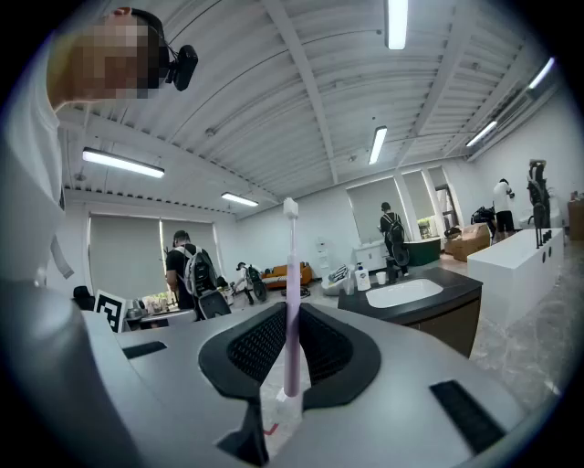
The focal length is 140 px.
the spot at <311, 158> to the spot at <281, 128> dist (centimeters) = 109
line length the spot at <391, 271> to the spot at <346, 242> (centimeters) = 308
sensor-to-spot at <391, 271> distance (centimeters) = 81
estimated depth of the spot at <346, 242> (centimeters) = 377
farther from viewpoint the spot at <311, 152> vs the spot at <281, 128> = spot at <311, 152>
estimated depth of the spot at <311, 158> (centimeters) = 265
